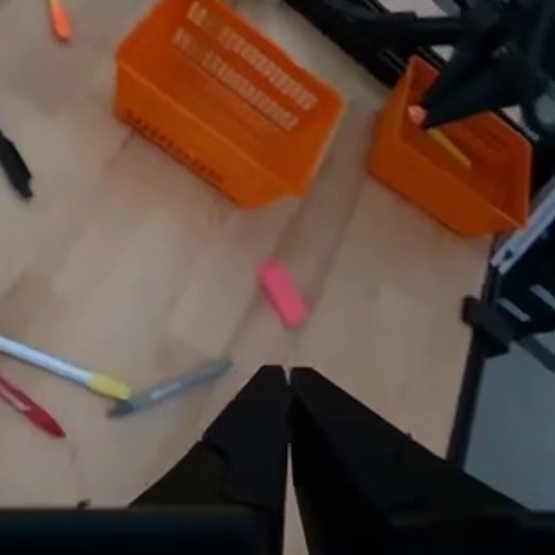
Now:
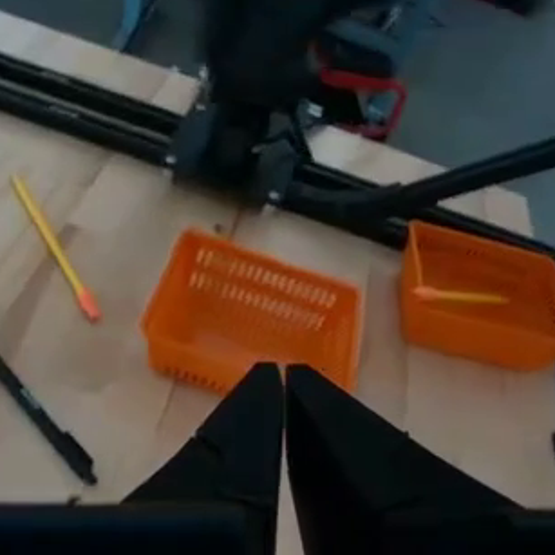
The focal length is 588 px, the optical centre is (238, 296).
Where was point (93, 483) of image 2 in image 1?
[27, 197]
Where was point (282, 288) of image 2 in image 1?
[267, 74]
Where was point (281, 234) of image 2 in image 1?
[278, 26]
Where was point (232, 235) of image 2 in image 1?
[231, 6]
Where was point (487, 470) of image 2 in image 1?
[397, 307]
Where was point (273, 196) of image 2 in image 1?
out of view
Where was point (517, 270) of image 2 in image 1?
[492, 143]
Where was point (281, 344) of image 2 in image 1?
[248, 132]
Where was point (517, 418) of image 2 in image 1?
[440, 274]
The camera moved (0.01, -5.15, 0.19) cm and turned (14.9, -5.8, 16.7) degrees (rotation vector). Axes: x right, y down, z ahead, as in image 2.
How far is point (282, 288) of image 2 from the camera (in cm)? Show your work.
In image 1: (267, 74)
Lens distortion: small
With the camera's turn undone = (267, 74) rotated by (-14.9, 5.8, -16.7) degrees = (283, 226)
Disparity in y = 226 - 288 = -62 px
Pixels from centre = 226 - 296 = -70 px
Depth = (focal length × move down - pixels from centre × move ahead) / disparity = (588 × (-5.15) - (-70) × 0.19) / (-62) = (-3028.2 - (-13.3)) / (-62) = -3014.9 / (-62) = 48.6 cm
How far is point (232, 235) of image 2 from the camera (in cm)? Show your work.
In image 1: (231, 6)
Lens distortion: small
With the camera's turn undone = (231, 6) rotated by (-14.9, 5.8, -16.7) degrees = (233, 181)
Disparity in y = 181 - 235 = -54 px
Pixels from centre = 181 - 296 = -115 px
Depth = (focal length × move down - pixels from centre × move ahead) / disparity = (588 × (-5.15) - (-115) × 0.19) / (-54) = (-3028.2 - (-21.85)) / (-54) = -3006.35 / (-54) = 55.7 cm
